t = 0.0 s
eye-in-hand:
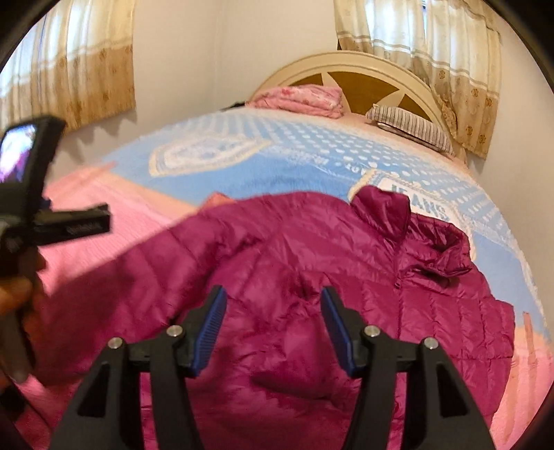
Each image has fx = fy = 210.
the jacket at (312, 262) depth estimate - 224 millimetres.
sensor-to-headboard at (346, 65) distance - 1131 millimetres.
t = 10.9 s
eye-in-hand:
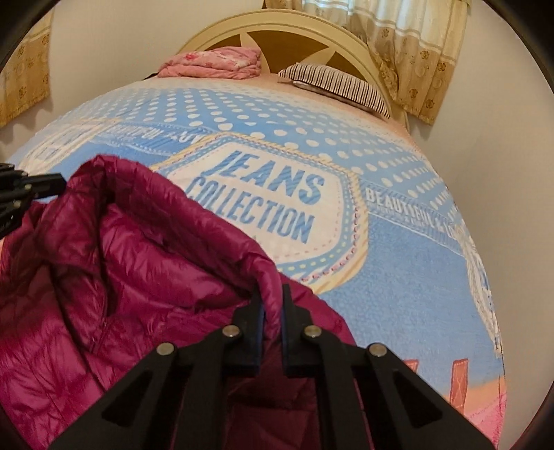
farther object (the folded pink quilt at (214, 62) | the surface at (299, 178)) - The folded pink quilt at (214, 62).
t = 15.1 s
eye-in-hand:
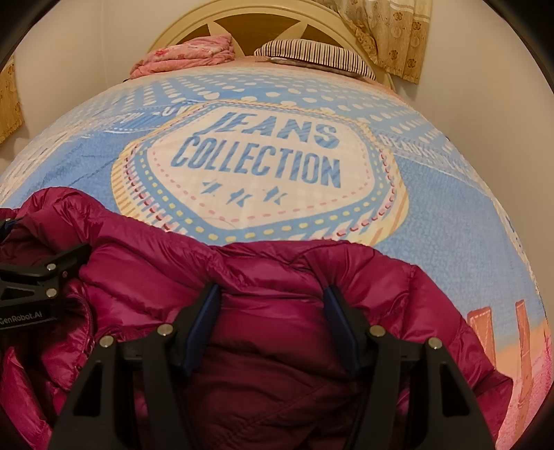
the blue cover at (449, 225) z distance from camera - 170 millimetres.
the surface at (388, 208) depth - 175 millimetres.
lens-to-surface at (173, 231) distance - 141 millimetres.
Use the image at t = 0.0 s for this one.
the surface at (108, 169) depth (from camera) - 469 millimetres.
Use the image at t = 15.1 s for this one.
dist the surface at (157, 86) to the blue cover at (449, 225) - 768 millimetres.
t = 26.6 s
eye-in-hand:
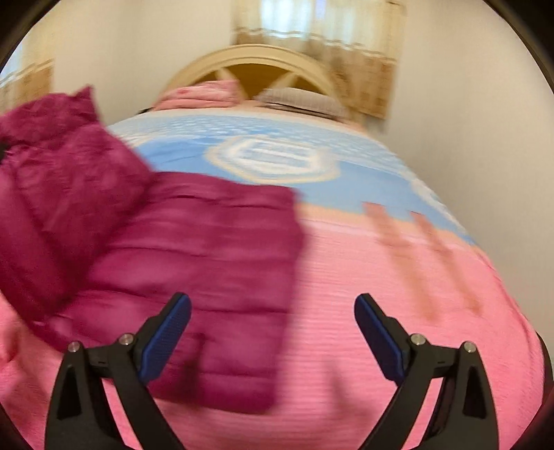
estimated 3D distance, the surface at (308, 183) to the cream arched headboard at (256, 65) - 1558 millimetres.
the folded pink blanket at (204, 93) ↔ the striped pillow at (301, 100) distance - 662 millimetres.
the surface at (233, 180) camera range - 389 millimetres.
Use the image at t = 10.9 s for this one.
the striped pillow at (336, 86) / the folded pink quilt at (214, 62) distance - 655 millimetres.
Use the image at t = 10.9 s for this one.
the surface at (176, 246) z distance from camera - 156 millimetres.
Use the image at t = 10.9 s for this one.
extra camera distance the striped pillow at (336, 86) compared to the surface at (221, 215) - 624 millimetres.
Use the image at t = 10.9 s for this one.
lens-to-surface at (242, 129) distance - 414 millimetres.
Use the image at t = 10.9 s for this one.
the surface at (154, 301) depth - 144 millimetres.
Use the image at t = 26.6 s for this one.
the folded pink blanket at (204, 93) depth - 1144 millimetres.
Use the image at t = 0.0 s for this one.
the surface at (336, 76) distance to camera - 1223 millimetres.
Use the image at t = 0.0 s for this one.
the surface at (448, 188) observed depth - 522 millimetres.
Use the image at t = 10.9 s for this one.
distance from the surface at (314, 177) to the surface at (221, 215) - 175 millimetres.
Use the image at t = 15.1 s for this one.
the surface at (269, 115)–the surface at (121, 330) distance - 308 millimetres.
